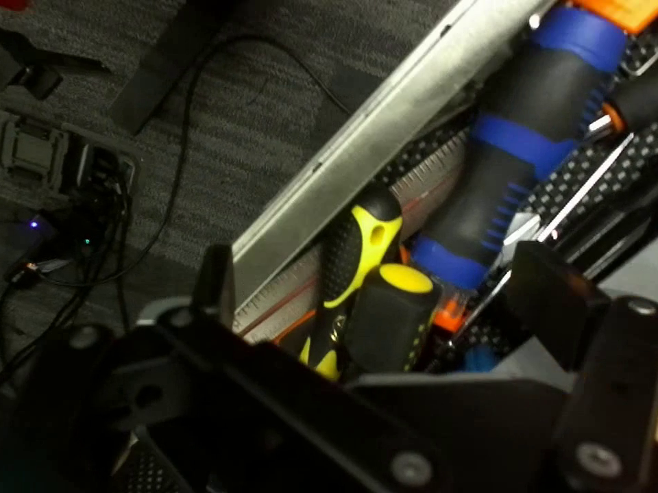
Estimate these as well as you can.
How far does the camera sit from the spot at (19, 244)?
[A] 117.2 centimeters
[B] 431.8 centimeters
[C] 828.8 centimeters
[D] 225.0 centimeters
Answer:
[A]
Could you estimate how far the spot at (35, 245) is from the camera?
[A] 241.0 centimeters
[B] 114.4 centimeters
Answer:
[B]
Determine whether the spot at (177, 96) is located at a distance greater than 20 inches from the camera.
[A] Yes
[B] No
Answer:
[A]
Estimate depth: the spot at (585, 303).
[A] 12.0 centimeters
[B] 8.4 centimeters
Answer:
[A]
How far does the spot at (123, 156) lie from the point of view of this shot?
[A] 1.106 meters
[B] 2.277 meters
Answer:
[A]
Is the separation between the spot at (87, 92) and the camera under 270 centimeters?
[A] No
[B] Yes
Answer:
[B]
